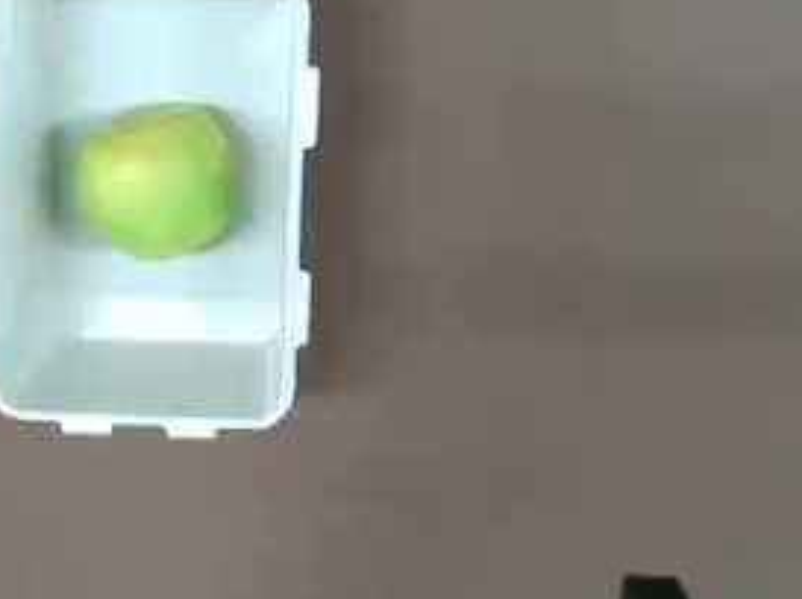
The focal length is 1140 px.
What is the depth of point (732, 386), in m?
0.662
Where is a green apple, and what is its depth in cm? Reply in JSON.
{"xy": [154, 177], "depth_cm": 52.6}
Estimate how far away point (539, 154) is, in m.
0.630
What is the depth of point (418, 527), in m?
0.676
